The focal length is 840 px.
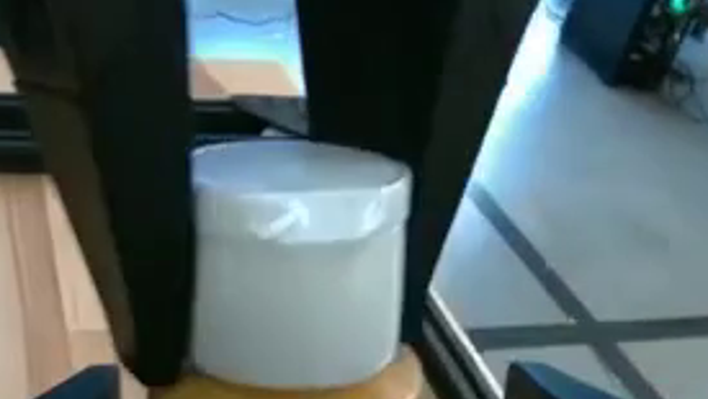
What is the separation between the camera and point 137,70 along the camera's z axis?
0.077 metres

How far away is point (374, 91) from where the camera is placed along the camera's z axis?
0.107 metres

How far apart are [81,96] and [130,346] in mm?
29

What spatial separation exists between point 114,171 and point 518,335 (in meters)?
1.892

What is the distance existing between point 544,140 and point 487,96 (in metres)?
2.788

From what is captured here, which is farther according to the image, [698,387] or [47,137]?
[698,387]

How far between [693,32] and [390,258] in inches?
140.84

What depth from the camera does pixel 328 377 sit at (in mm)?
90

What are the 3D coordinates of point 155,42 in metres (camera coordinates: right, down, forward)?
(-0.018, -0.014, 0.077)

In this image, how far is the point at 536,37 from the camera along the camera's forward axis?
368.2cm

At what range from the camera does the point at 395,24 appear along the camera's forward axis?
10.3 centimetres

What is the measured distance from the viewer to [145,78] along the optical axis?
0.255 ft

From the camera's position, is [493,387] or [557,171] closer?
[493,387]

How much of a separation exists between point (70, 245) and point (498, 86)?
41.4 centimetres

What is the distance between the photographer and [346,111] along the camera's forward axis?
0.111 metres

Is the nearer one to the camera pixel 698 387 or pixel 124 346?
pixel 124 346

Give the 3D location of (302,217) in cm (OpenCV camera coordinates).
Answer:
(-0.5, 0.2, 8.5)

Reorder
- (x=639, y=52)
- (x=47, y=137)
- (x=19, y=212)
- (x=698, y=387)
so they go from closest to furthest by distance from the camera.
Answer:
(x=47, y=137), (x=19, y=212), (x=698, y=387), (x=639, y=52)

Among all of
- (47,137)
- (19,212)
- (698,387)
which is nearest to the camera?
(47,137)

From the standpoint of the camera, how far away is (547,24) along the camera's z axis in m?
3.832

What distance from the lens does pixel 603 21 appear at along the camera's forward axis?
11.156 feet

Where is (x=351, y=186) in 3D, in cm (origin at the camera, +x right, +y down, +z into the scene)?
(-0.1, -0.1, 8.9)
